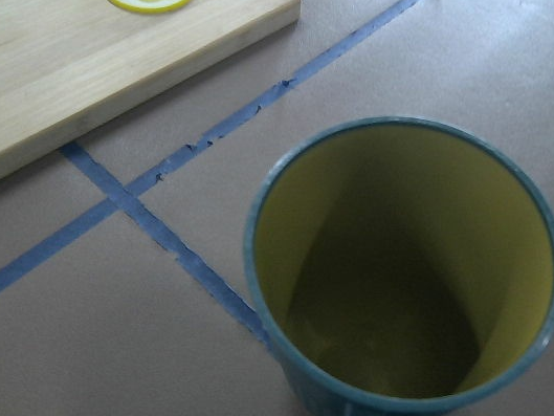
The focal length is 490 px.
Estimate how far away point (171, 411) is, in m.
0.199
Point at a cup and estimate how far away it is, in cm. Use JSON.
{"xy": [399, 334], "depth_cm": 20.4}
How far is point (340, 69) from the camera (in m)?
0.331
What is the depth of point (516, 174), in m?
0.124
